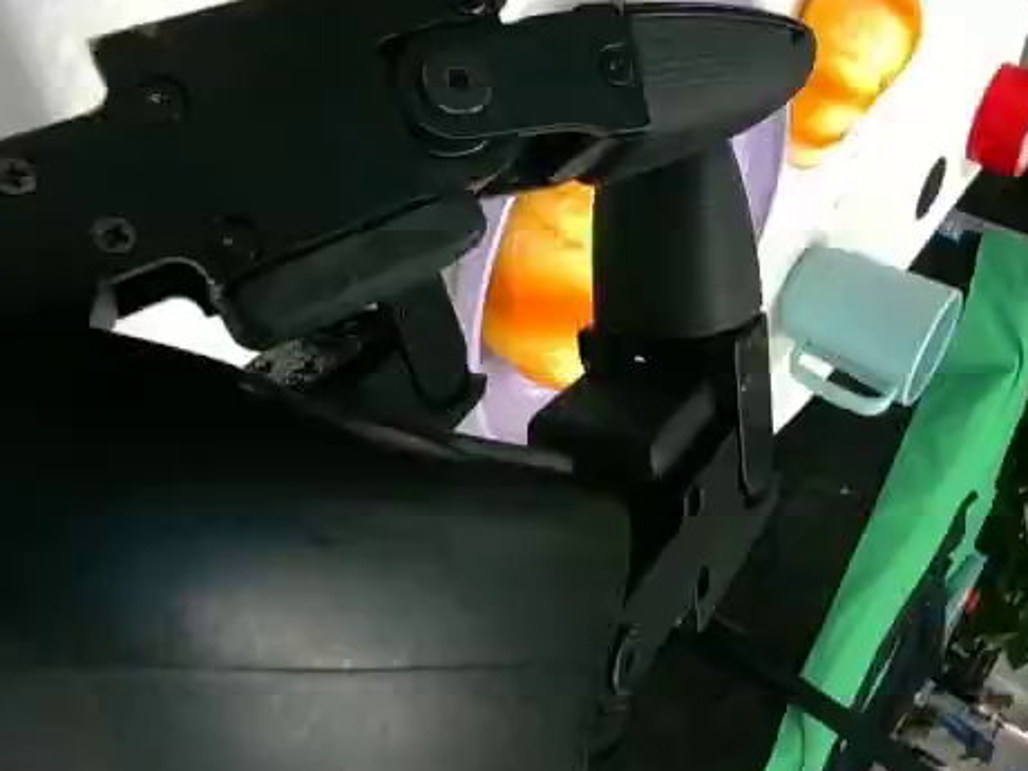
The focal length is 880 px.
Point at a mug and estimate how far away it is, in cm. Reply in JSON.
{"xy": [868, 327], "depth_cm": 52.4}
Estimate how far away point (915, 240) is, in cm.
78.1
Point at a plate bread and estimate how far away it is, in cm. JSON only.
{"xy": [537, 269], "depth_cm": 27.7}
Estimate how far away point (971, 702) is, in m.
4.60
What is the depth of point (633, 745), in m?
0.79
